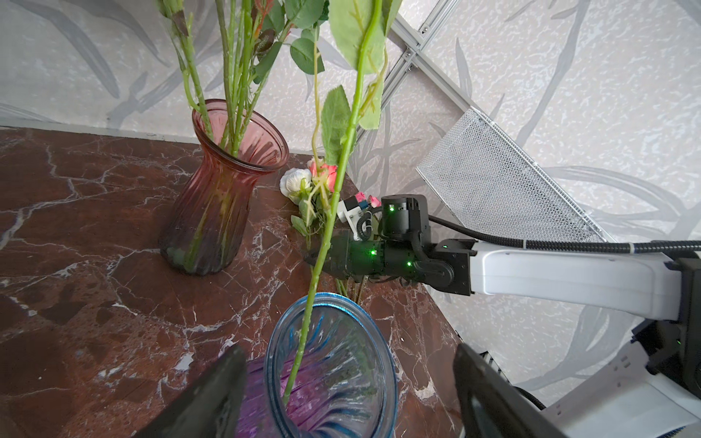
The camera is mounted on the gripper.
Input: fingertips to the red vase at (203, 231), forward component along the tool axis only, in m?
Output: 0.211m.
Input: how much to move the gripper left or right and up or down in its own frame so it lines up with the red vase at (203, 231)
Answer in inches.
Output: Left: 7.4in, down: 2.7in.
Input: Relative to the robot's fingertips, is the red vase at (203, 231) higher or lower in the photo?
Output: Higher.
